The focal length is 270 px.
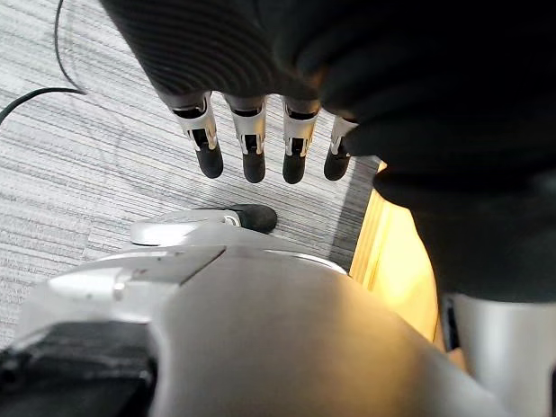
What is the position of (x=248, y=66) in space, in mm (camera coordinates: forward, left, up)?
(81, 9, 41)

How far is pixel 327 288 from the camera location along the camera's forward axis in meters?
0.106

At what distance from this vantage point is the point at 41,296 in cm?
9.8

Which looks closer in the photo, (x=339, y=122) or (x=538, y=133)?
(x=538, y=133)

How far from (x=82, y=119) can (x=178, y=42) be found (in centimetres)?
56.7

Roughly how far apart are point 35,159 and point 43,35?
225 mm

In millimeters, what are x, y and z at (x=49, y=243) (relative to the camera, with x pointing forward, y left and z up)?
(494, 410, -63)

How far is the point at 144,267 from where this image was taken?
0.107 metres

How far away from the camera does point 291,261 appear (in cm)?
13.3

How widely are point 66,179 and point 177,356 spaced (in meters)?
0.567

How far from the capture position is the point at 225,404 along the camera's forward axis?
61mm

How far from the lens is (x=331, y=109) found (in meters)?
0.068

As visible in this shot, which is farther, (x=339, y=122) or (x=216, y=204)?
(x=216, y=204)

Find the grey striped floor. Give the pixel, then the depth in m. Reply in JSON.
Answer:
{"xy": [59, 200], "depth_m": 0.499}

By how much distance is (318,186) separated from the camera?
63.6 centimetres

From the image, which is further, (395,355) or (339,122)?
(339,122)

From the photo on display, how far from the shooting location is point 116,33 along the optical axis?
53.3 cm

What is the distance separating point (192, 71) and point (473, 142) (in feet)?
0.252
